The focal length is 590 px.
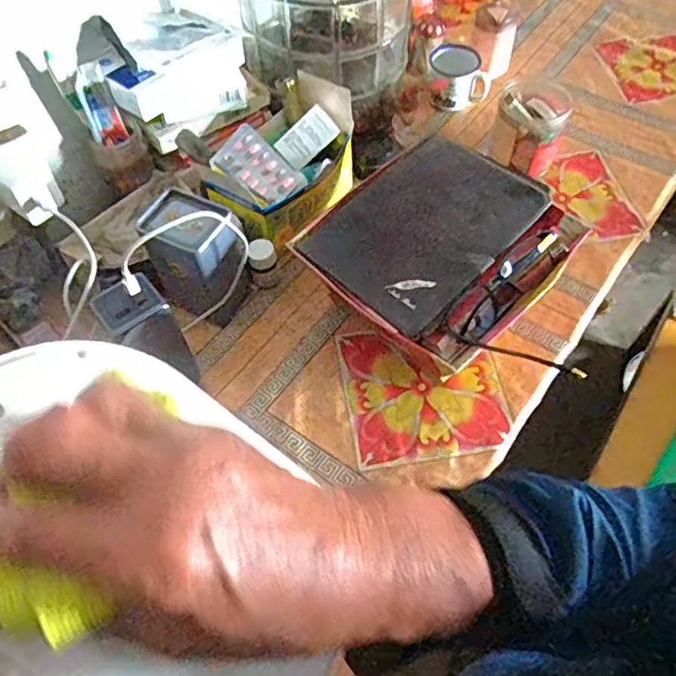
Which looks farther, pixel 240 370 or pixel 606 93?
pixel 606 93

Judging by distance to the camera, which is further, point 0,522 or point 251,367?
point 251,367

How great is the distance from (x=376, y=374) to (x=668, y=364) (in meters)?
0.943

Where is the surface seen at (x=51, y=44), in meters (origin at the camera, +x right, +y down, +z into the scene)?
(-0.273, -0.279, 0.561)

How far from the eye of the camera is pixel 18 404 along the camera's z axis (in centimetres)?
27.4

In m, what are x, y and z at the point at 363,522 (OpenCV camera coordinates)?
(0.011, 0.078, 0.250)

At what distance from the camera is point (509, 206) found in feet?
1.904

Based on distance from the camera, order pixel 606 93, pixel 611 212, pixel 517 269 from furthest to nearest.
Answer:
pixel 606 93 → pixel 611 212 → pixel 517 269

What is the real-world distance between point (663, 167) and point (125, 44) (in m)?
0.642

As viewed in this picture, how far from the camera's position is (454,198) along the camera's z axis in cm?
58.9

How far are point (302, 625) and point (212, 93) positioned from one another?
578 mm

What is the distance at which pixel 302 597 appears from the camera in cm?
21.8

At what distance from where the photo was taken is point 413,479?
0.545 m

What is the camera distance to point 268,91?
0.697 meters

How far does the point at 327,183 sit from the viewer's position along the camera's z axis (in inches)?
26.17

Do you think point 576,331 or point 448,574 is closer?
point 448,574

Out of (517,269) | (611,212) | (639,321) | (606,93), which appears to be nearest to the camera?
(517,269)

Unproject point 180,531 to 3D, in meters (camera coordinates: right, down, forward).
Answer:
(-0.053, 0.065, 0.198)

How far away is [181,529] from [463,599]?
0.418ft

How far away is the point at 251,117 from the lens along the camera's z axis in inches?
28.44

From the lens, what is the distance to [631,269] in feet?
5.849

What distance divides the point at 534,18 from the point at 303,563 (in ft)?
3.157

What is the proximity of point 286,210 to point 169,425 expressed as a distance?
43.0cm
